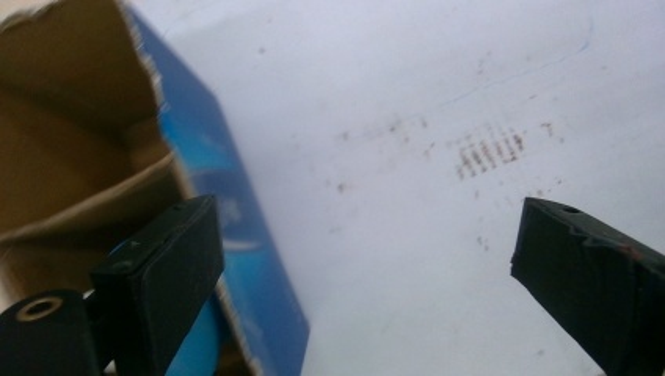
As far as I can tell, the spot at [557, 126] is thirty-four centimetres from the camera.
The distance between the camera and the spot at [438, 182] comes out to thirty-three centimetres.
Seen from the camera, the spot at [199, 72] lies at a depth of thirty-three centimetres.
The estimated depth of the spot at [94, 77] from the camera is twenty-three centimetres.
Measured in 3D, the distance from the spot at [380, 69] to the spot at [225, 149] is seventeen centimetres.
The 3D distance between the spot at [557, 126] and the spot at [199, 72] comes to thirty-six centimetres.
